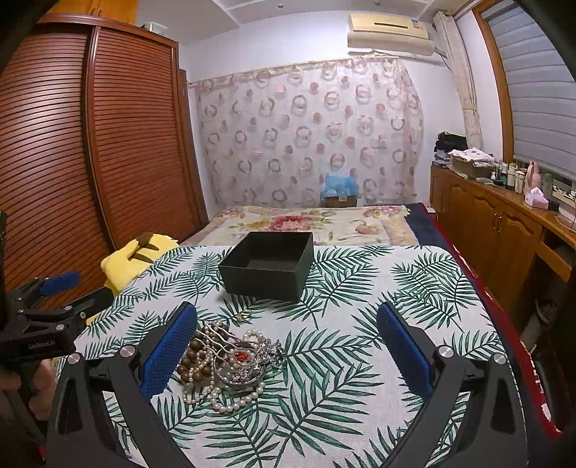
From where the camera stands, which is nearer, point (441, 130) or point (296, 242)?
point (296, 242)

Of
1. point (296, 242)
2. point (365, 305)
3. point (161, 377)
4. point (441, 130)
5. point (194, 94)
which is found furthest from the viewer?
point (194, 94)

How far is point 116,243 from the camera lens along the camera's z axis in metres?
0.797

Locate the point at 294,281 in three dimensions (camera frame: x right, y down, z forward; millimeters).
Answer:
(11, 54, 307)

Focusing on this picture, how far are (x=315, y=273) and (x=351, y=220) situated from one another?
39.42 inches

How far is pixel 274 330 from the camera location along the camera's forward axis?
0.279 m

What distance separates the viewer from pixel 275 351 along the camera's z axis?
248 millimetres

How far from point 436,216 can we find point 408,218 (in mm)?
929

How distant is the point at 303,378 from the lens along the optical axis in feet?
0.688

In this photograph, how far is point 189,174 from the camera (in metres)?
1.363

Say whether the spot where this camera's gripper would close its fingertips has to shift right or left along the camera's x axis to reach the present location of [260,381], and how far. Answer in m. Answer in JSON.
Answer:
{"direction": "left", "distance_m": 0.030}

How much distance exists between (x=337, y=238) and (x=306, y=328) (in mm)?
904

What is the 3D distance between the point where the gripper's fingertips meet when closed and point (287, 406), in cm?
13.8

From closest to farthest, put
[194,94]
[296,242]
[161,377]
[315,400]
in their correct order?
[161,377], [315,400], [296,242], [194,94]

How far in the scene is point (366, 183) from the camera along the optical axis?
80.79 inches

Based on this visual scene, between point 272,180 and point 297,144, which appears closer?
point 297,144

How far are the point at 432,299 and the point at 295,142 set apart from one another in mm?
2049

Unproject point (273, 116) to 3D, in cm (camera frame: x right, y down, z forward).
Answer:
(-13.5, -124.2, 192.9)

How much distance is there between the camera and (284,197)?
227.5 centimetres

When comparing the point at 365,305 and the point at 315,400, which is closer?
the point at 315,400

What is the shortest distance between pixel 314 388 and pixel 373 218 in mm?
1244

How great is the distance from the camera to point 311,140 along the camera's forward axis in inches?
78.24

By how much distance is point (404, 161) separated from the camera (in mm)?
1847

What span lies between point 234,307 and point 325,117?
81.06 inches

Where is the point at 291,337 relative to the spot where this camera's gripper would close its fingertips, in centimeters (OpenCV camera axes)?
(0.4, 8.4, 13.7)

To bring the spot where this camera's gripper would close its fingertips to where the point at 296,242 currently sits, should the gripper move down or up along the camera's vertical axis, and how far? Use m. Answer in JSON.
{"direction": "up", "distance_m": 0.038}

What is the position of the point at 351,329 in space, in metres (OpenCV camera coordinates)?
(0.084, 0.112, 0.263)
